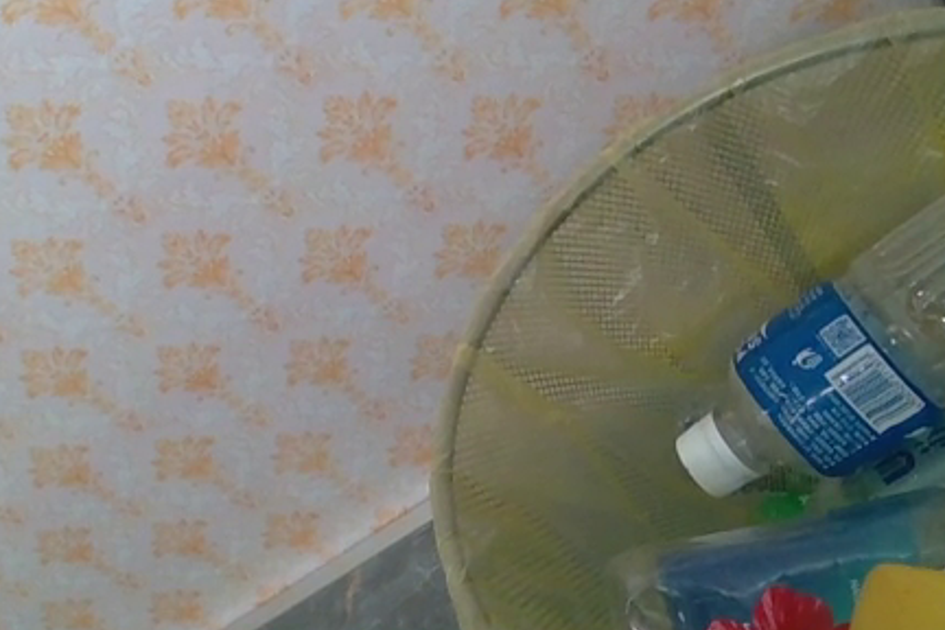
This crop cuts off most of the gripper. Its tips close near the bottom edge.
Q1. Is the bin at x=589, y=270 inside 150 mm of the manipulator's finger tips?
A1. no

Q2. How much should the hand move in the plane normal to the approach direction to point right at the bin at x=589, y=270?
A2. right: 70 mm, down: 80 mm

